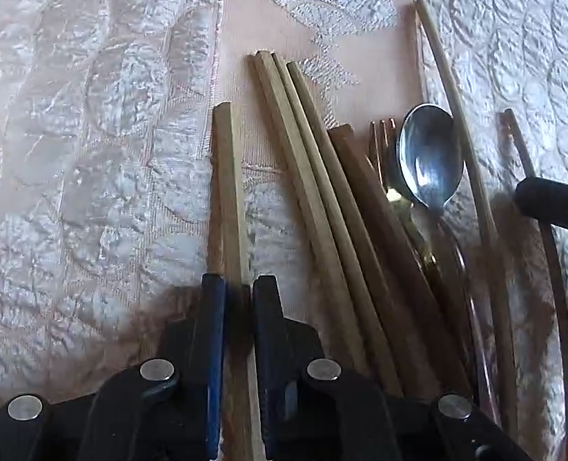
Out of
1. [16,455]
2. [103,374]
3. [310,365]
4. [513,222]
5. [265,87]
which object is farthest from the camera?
[513,222]

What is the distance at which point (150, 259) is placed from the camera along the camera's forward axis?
0.125 metres

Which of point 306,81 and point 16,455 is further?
point 306,81

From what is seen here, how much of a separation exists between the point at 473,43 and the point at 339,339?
17.0 cm

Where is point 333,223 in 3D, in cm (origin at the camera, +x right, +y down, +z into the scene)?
(1.7, -0.2, 14.6)

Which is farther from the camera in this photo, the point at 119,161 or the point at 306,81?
the point at 306,81

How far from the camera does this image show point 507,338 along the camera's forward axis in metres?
0.154

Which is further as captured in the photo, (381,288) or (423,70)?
(423,70)

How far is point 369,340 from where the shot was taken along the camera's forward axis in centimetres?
13.7

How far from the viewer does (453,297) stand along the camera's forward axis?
6.03 inches

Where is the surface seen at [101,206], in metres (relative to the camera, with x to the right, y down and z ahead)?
(-0.057, -0.007, 0.125)

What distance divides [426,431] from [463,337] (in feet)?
0.295

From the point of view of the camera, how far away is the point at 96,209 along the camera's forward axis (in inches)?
4.89

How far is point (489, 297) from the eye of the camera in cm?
16.1

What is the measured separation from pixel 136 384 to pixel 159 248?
0.059 m

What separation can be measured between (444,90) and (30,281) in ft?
0.620

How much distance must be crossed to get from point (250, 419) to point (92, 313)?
0.055 metres

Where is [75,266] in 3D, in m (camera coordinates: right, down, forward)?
(-0.062, 0.012, 0.117)

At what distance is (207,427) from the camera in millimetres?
70

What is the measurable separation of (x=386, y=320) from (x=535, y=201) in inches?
3.76

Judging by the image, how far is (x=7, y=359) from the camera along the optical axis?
10.2cm

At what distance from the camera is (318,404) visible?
0.077 m

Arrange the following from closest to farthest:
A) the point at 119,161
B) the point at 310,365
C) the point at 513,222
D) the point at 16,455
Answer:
1. the point at 16,455
2. the point at 310,365
3. the point at 119,161
4. the point at 513,222
